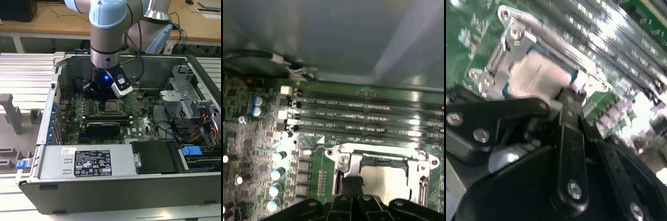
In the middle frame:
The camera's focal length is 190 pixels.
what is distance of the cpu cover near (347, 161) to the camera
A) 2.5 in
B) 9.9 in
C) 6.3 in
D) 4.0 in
C
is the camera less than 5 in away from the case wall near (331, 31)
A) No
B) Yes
B
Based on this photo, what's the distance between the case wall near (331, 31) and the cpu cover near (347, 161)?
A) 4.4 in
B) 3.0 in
A
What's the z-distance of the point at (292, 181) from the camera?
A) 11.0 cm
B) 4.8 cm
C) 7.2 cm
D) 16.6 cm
D
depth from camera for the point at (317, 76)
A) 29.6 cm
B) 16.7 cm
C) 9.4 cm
B
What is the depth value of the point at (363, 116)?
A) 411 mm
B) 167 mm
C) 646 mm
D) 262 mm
B
